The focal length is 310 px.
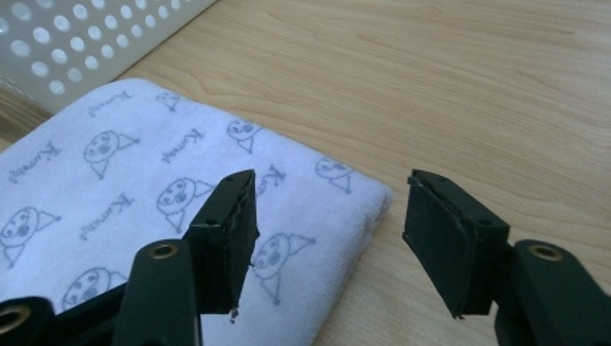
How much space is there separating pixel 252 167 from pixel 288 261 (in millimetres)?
54

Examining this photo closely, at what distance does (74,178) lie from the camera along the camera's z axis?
0.161 meters

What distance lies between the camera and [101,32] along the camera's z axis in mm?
227

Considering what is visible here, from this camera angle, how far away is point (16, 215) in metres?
0.153

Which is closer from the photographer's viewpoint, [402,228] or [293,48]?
[402,228]

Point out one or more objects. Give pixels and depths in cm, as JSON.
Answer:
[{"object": "towel", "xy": [130, 195], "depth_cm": 15.2}]

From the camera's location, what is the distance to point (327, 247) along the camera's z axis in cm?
11.9

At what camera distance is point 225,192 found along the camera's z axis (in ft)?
0.277

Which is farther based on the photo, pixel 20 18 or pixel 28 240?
pixel 20 18

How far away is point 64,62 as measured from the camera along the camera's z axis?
21.5 centimetres

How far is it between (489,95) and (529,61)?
0.154ft

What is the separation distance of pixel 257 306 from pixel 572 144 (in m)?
0.184

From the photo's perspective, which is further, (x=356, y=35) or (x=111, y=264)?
(x=356, y=35)

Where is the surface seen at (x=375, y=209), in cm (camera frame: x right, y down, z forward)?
(2.9, 1.5, 13.0)

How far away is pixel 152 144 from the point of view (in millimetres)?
169

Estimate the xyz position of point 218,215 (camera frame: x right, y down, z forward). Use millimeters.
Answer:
(-20, 10, 72)

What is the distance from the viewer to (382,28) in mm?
252

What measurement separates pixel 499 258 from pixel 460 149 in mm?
121
